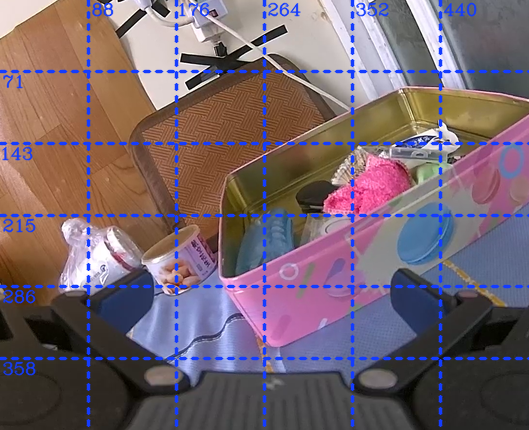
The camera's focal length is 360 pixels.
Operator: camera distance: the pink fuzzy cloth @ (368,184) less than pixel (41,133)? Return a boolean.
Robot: true
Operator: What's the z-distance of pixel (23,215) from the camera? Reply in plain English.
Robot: Approximately 615 mm.
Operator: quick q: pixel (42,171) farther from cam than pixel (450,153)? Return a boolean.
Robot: true
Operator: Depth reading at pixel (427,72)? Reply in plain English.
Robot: About 593 mm.
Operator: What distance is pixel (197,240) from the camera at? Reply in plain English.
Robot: Depth: 432 mm.
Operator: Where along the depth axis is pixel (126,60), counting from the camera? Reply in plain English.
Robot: Somewhere near 603 mm.
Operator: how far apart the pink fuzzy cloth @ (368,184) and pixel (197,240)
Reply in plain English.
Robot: Around 221 mm.
